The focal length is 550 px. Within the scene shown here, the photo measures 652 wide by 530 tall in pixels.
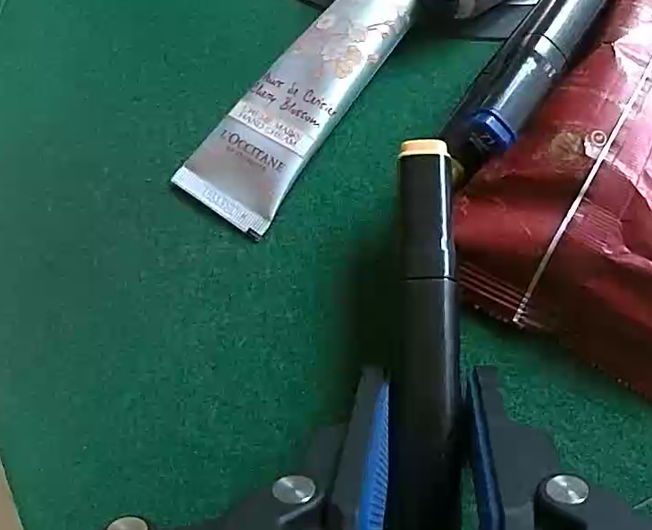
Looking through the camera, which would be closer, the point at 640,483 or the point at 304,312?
the point at 640,483

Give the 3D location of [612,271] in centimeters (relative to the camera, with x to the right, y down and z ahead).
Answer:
(6.5, 0.2, 11.3)

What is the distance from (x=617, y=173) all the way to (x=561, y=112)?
23mm

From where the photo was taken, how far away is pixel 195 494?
12.7cm

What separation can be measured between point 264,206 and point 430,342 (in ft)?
0.217

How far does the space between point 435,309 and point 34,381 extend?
0.394ft

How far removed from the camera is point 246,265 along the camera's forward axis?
5.97 inches

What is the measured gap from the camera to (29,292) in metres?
0.161

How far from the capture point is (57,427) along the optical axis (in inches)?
5.51

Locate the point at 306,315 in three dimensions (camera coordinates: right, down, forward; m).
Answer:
(-0.005, 0.013, 0.142)

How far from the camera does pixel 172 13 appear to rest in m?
0.208

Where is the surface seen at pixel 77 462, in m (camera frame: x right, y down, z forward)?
(-0.071, 0.054, 0.135)

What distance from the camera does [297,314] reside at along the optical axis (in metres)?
0.143

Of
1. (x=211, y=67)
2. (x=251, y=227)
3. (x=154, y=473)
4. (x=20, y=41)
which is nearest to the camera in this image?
(x=154, y=473)

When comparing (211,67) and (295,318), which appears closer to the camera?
(295,318)

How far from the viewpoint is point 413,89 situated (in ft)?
0.556

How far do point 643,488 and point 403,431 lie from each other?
63 mm

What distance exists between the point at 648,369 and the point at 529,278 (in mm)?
38

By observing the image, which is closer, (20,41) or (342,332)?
(342,332)

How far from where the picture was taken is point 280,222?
15.6cm

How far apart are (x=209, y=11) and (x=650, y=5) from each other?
16.7 cm

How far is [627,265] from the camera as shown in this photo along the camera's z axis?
11.2cm

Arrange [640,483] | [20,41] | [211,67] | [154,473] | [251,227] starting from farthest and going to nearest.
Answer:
[20,41]
[211,67]
[251,227]
[154,473]
[640,483]
